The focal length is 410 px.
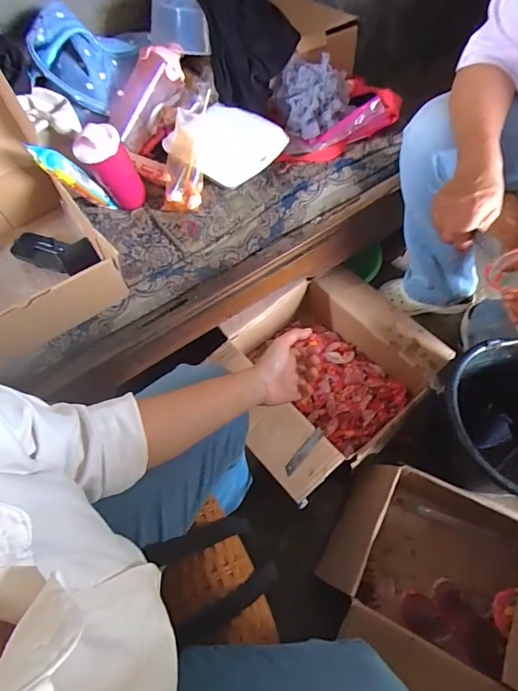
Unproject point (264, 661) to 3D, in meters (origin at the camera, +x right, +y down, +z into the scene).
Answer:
(0.005, 0.311, 0.407)

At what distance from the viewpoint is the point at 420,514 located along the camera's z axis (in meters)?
0.821

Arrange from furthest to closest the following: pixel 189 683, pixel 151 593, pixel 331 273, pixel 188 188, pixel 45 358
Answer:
pixel 331 273 > pixel 188 188 > pixel 45 358 > pixel 189 683 > pixel 151 593

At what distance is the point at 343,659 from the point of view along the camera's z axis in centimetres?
40.0

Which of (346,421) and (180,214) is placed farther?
(346,421)

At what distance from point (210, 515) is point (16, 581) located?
14.40 inches

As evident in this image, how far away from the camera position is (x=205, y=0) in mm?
703

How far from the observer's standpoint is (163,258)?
0.711 meters

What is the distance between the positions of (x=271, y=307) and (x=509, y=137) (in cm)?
52.5

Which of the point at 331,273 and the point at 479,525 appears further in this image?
the point at 331,273

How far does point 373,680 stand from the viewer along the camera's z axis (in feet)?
1.237

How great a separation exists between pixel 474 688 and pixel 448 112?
2.902 ft

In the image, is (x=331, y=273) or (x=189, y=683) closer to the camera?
(x=189, y=683)

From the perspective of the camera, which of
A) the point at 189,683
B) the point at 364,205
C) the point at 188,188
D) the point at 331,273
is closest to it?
the point at 189,683

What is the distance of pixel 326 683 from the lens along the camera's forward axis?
378 mm

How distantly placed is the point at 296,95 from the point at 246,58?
0.115 m

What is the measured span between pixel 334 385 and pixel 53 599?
75.6 centimetres

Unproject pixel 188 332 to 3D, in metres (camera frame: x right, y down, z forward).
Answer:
(-0.129, -0.024, 0.754)

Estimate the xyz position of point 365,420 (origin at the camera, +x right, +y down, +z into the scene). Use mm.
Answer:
(224, 158, 872)

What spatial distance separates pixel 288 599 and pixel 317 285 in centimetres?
62.5

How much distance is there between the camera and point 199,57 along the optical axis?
0.800 m

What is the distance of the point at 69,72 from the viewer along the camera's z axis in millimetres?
789

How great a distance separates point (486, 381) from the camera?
930 mm
